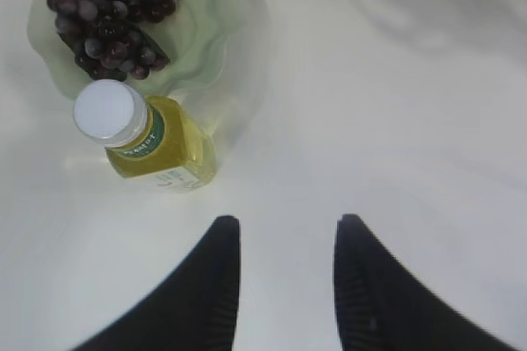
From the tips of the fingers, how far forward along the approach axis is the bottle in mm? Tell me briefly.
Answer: It's 196 millimeters.
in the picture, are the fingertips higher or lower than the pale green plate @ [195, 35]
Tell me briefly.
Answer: In the picture, the fingertips appear lower than the pale green plate @ [195, 35].
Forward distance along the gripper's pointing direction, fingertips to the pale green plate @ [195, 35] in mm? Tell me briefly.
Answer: Roughly 412 millimeters.
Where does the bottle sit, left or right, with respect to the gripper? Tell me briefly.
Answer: My answer: left.
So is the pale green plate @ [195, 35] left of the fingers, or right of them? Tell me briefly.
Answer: Left, no doubt.
